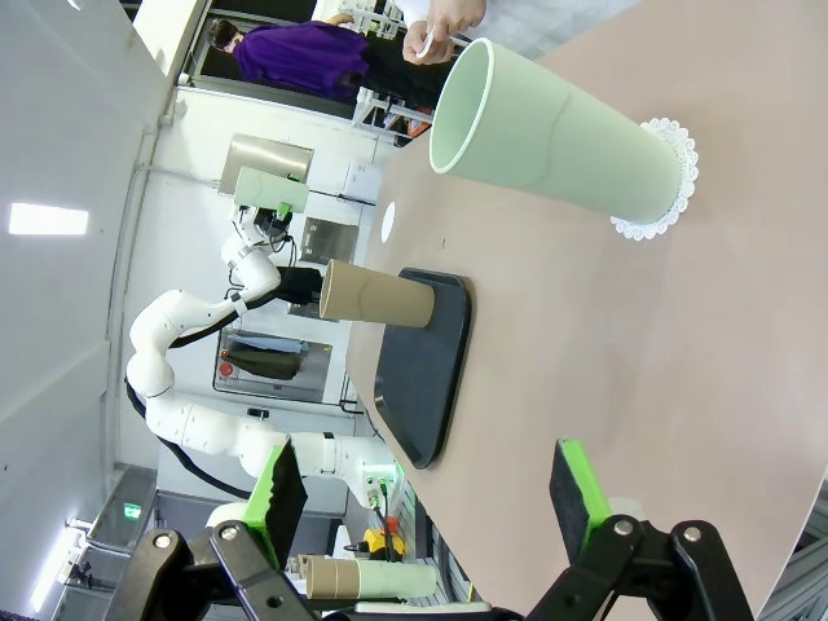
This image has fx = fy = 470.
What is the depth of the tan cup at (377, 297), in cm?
66.6
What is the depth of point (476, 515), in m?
0.47
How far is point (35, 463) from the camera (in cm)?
230.1
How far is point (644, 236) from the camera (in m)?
0.31
